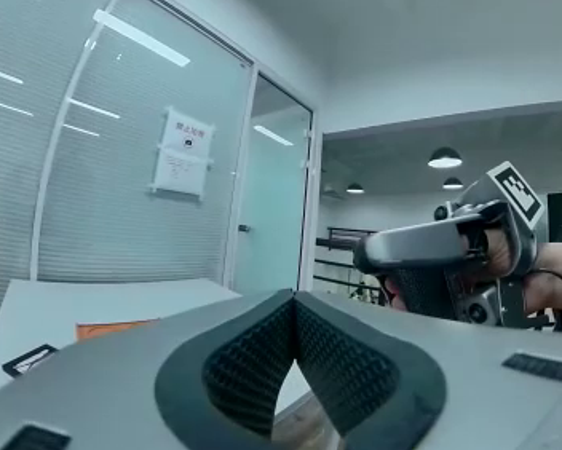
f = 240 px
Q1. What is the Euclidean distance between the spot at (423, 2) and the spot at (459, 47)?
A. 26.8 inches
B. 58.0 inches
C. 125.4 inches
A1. A

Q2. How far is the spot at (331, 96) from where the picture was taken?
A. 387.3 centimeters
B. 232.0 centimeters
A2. B

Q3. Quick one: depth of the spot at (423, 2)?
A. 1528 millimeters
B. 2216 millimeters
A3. A

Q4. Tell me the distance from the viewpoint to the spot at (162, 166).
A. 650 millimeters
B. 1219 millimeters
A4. B

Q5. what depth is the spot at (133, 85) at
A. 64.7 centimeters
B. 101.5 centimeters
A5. B

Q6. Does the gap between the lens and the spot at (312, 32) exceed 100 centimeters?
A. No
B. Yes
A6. B

